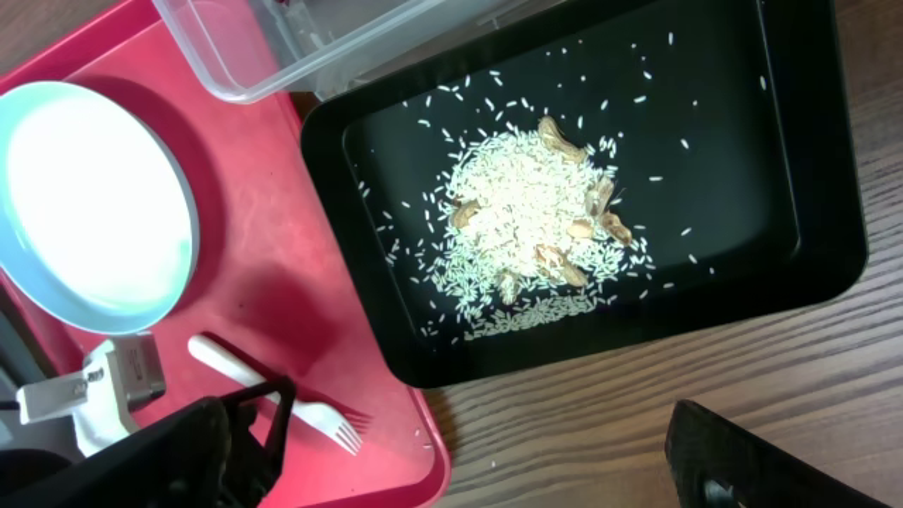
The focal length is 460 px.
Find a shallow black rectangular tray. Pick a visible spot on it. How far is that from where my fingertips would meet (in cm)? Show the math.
Where the fingertips would meet: at (446, 421), depth ≈ 9.5 cm
Shallow black rectangular tray: at (759, 188), depth ≈ 26.1 cm
Forward = object depth − fingertip depth = 26.1 − 9.5 = 16.6 cm
Right of the fingertips ≈ 18.0 cm
Down from the fingertips ≈ -7.2 cm
Distance = √(forward² + right² + down²) = √(16.6² + 18.0² + (-7.2)²) = 25.5 cm
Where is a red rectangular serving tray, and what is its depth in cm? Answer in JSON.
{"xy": [271, 297], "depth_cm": 33.9}
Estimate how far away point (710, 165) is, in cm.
26.2
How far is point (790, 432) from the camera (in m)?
0.297
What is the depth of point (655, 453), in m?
0.319
